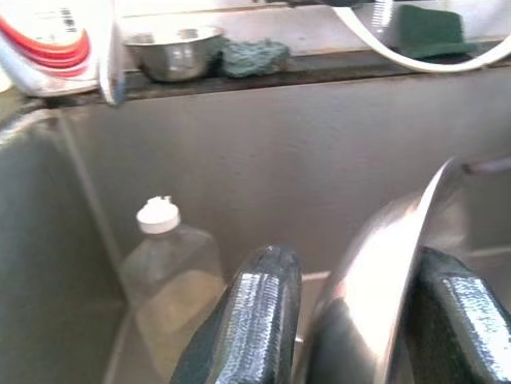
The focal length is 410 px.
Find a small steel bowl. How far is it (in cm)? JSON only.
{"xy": [172, 51], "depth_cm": 32.4}
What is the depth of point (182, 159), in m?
0.364
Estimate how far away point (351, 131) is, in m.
0.376
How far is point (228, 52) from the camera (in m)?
0.344
